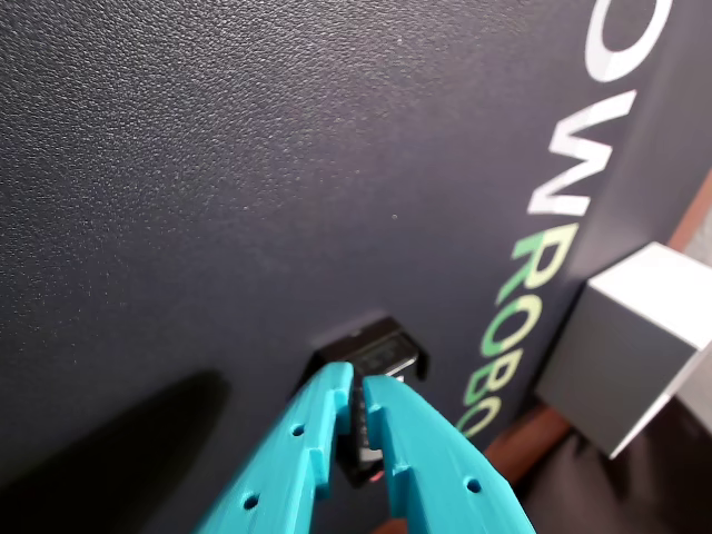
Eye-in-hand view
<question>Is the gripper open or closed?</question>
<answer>The gripper looks nearly closed, with only a small gap between its fingertips.</answer>
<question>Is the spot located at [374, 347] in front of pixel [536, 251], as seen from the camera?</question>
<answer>yes</answer>
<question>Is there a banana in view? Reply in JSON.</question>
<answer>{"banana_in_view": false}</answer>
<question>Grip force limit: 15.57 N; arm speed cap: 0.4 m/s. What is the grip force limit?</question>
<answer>The grip force limit is 15.57 N.</answer>
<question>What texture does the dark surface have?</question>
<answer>Fine, pebbled grain</answer>
